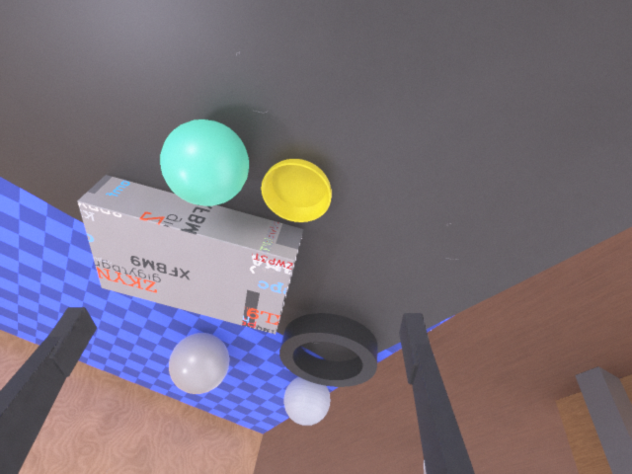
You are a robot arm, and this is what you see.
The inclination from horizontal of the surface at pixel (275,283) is 0°.
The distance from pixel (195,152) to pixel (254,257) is 9.7 centimeters.
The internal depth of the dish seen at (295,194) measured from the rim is 1.2 centimeters.
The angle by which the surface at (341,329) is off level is 90°.
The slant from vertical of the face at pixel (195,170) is 65°.
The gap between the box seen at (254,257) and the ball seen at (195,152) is 3.0 centimeters.
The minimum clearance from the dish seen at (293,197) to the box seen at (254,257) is 1.7 centimeters.
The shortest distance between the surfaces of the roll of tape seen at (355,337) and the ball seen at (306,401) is 1.0 centimeters.
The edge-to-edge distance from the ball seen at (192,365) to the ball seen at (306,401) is 7.6 centimeters.
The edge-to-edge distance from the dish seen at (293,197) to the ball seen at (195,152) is 1.3 centimeters.
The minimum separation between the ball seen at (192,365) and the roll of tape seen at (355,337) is 6.3 centimeters.
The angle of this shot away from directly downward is 42°.
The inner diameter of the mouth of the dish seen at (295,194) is 4.9 centimeters.
